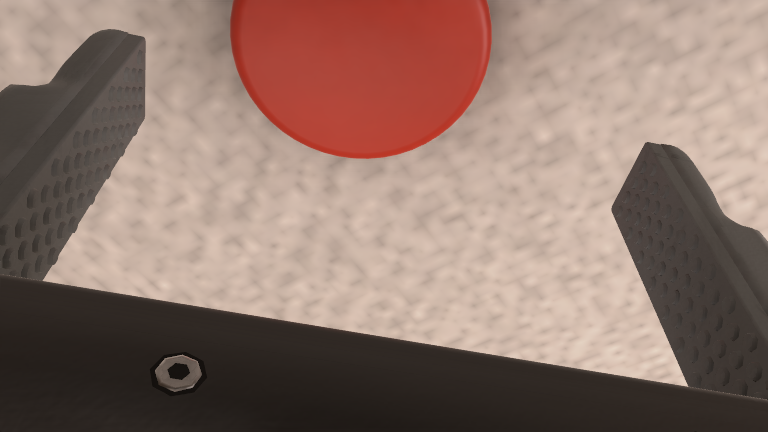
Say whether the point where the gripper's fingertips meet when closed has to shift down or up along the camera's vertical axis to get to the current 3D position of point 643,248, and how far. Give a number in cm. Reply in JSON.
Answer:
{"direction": "down", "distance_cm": 2.7}

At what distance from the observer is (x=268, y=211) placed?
233 mm

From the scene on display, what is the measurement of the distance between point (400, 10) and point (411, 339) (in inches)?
5.64

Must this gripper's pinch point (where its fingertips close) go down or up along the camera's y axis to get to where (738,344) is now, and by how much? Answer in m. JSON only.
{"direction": "down", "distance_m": 0.040}

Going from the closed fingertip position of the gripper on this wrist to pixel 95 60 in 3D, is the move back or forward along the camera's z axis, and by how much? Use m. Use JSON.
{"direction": "back", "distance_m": 0.026}

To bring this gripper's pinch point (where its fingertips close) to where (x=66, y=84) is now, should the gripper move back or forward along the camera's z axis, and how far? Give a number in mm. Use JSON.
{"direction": "back", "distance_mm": 35}

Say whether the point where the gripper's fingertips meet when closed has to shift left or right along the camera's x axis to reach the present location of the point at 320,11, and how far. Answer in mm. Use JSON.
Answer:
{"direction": "left", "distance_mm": 19}

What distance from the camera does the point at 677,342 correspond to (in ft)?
0.408

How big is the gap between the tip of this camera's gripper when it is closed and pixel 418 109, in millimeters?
37

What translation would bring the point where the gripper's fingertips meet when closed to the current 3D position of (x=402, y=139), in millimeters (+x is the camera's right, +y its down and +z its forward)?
(2, -2, 41)

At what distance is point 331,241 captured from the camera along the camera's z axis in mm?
241

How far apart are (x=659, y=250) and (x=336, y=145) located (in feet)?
0.310

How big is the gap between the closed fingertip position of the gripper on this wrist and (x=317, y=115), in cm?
4.4

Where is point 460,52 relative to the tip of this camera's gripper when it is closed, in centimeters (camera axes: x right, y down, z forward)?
(1.7, -2.3, 2.5)

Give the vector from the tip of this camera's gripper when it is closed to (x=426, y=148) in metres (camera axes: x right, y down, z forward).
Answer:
(0.011, -0.002, 0.066)

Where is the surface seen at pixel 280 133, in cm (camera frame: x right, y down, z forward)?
(-3.3, -2.6, 21.5)

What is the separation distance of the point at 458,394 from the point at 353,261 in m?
0.183

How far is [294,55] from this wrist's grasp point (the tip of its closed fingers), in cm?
4.4

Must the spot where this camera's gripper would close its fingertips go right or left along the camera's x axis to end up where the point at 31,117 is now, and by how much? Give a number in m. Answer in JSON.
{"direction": "left", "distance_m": 0.059}

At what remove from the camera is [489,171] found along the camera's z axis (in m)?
0.222
